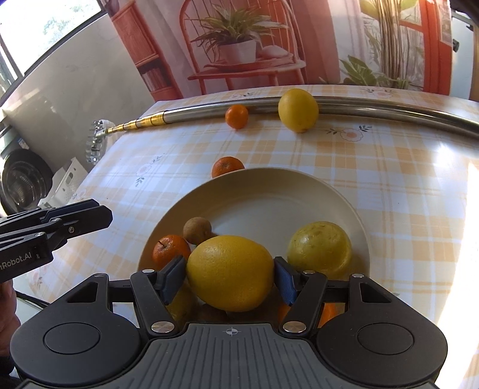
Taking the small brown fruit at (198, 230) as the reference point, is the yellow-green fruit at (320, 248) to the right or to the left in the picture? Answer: right
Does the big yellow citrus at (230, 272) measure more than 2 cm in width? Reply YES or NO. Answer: YES
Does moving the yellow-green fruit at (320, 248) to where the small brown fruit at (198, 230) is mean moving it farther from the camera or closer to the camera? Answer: farther
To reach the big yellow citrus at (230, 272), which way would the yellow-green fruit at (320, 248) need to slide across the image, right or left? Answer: left
